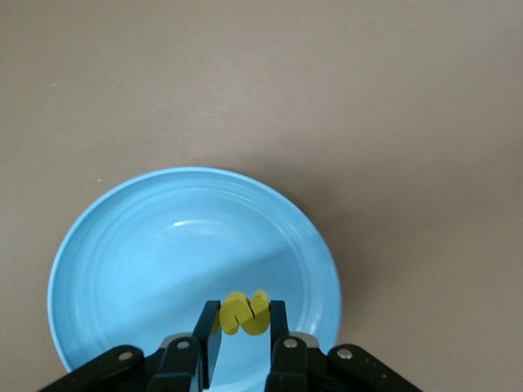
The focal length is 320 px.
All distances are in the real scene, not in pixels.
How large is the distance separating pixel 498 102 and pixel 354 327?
0.197 m

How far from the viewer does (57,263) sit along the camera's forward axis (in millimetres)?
206

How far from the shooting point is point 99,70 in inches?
8.38

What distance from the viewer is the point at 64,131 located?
0.218 metres

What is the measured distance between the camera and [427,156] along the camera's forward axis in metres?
0.230

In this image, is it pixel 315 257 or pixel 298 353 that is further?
pixel 315 257

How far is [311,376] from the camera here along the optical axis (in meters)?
0.105

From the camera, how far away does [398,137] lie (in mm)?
228

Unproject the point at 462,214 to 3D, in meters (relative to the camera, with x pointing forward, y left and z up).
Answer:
(0.237, -0.150, -0.011)

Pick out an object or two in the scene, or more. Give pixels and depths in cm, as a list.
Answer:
- blue plate (98, 269): 22.5 cm

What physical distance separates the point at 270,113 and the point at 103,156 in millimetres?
121

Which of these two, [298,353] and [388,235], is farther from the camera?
[388,235]

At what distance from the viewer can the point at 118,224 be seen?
221mm

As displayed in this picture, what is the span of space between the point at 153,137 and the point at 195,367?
0.163 m

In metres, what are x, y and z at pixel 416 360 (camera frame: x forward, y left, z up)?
(0.253, -0.123, -0.130)

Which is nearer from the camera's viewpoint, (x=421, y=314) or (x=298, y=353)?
(x=298, y=353)

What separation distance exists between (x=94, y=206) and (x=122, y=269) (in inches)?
2.07

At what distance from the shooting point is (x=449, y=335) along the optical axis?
0.823ft
